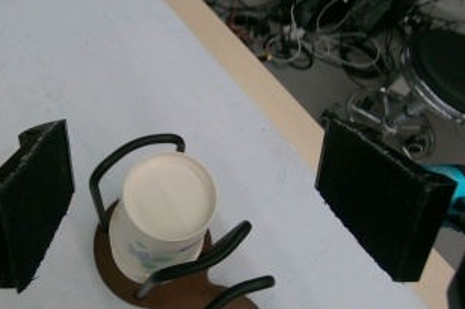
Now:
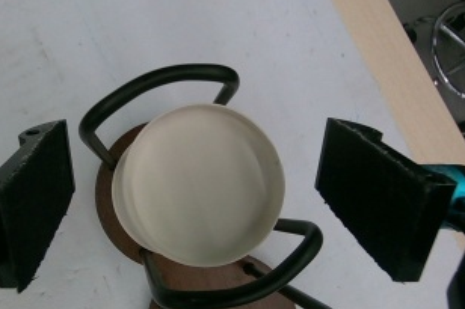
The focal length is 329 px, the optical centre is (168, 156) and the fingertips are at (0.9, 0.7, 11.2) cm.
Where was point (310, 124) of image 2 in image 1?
[250, 181]
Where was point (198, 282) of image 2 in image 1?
out of view
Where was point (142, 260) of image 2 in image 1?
[139, 302]
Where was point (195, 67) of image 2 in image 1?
[156, 135]
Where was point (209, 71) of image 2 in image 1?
[165, 137]
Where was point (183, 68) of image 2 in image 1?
[149, 136]
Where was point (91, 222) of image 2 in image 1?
[92, 279]
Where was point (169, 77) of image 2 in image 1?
[142, 142]
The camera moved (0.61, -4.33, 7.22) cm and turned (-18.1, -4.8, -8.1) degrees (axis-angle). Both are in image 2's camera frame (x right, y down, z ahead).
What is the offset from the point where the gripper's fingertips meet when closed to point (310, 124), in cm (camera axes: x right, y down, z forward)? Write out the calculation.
In image 1: (250, 181)
Lens distortion: small
Without the rotation = (250, 181) rotated by (18.1, 4.8, 8.1) degrees = (285, 89)
Shift in y = 89 − 124 = -35 px
Pixels from centre = 89 − 156 = -67 px
Depth = (focal length × move down − pixels from centre × move ahead) / shift = (329 × (-4.33) − (-67) × 7.22) / (-35) = (-1424.57 − (-483.74)) / (-35) = -940.83 / (-35) = 26.9 cm
Right of the camera = (x − centre x) × depth / focal length = (310 − 168) × 26.9 / 329 = 11.6 cm
Down from the camera = (y − centre y) × depth / focal length = (124 − 156) × 26.9 / 329 = -2.6 cm
Offset = (right, down, depth) − fingertips = (11.6, -2.6, 26.9) − (0.9, 0.7, 11.2) = (10.7, -3.3, 15.7) cm
Is that point where the fingertips would close? no
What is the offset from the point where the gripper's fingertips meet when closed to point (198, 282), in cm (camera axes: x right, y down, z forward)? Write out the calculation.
In image 1: out of view, so can't triangulate
Depth by eye ≈ 22.8 cm
Right of the camera = (x − centre x) × depth / focal length = (198 − 168) × 22.8 / 329 = 2.1 cm
Down from the camera = (y − centre y) × depth / focal length = (282 − 156) × 22.8 / 329 = 8.7 cm
Offset = (right, down, depth) − fingertips = (2.1, 8.7, 22.8) − (0.9, 0.7, 11.2) = (1.2, 8.0, 11.6) cm
Is that point where the fingertips would close? no
